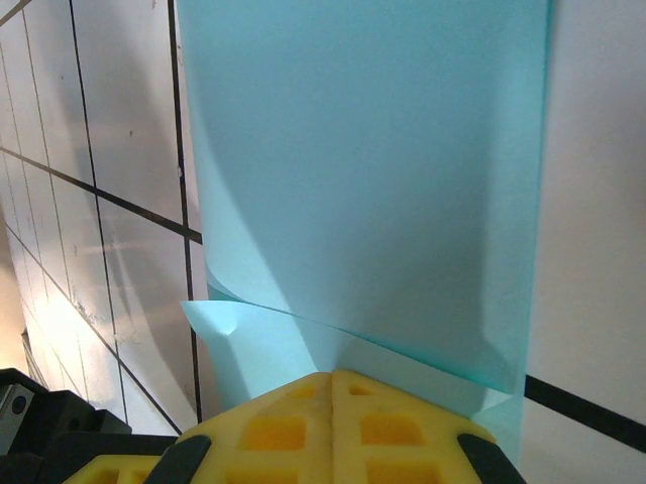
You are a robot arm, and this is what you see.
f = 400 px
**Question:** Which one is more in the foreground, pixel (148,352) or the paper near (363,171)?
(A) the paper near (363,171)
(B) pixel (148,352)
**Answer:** (A)

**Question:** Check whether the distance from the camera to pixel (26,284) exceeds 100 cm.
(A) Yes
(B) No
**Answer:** (B)

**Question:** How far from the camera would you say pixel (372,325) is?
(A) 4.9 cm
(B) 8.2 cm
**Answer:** (B)

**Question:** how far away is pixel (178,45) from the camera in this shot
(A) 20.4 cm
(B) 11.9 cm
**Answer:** (B)

